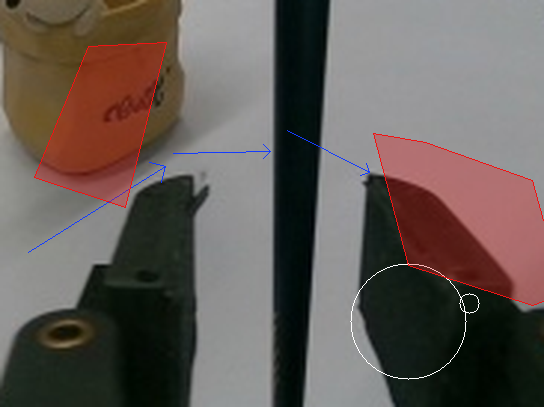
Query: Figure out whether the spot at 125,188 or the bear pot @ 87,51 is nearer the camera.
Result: the bear pot @ 87,51
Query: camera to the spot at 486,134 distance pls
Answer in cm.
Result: approx. 32.7 centimetres
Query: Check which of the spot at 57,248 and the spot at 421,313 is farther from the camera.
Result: the spot at 57,248
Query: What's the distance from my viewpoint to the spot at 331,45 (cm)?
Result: approx. 37.2 centimetres
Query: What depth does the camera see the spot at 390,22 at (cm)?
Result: approx. 39.3 centimetres
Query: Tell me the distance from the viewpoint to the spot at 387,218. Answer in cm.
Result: approx. 9.3 centimetres
